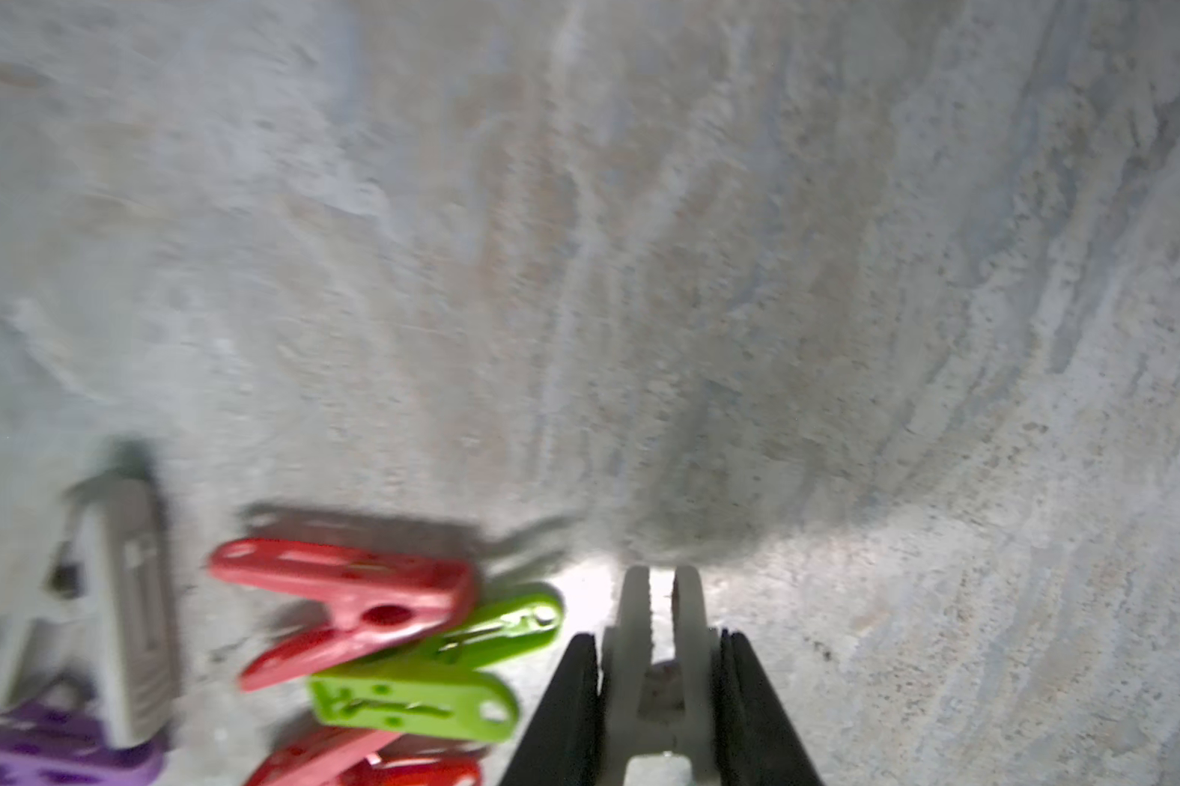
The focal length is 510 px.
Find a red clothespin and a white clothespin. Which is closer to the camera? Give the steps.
Red clothespin: pixel (323, 783), depth ≈ 12.0 cm
White clothespin: pixel (643, 686), depth ≈ 8.0 cm
Depths: 8.0 < 12.0
Closer to the camera: white clothespin
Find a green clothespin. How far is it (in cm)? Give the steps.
Location: (418, 689)
Edges: (429, 637), (471, 740)
Apparent span = √((471 − 429)² + (740 − 637)²) = 111 px
True span ≈ 2.3 cm
Distance from the camera = focal length × true span / apparent span = 510 × 2.3 / 111 = 10.6 cm
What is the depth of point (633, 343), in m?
0.113
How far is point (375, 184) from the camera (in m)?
0.107
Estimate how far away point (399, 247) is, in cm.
10.9
